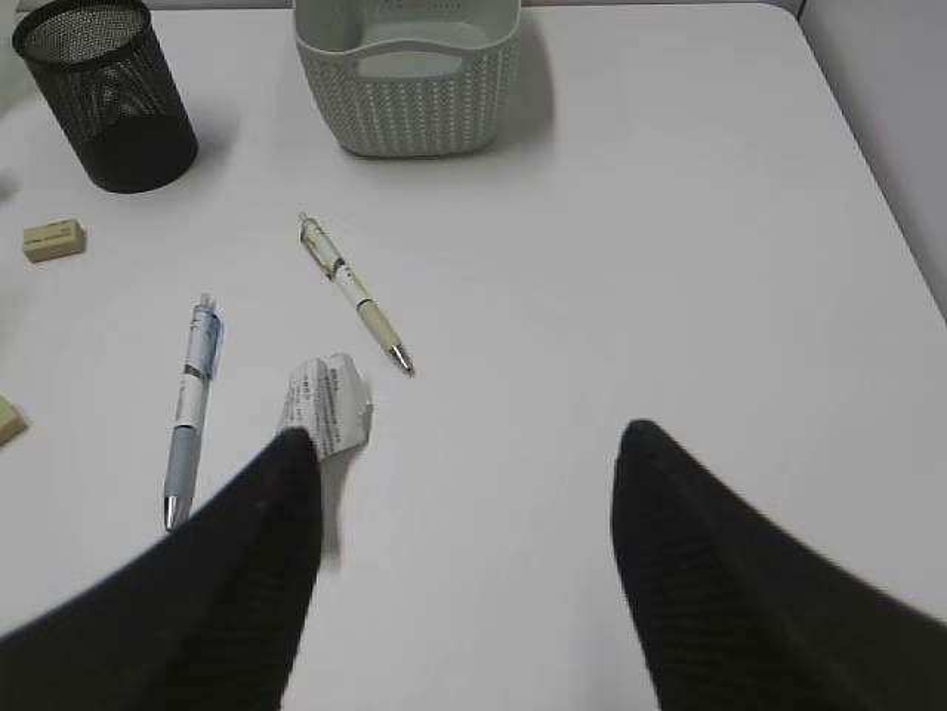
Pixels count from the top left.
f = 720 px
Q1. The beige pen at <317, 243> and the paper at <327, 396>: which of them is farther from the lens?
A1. the beige pen

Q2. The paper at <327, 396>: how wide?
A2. 49 mm

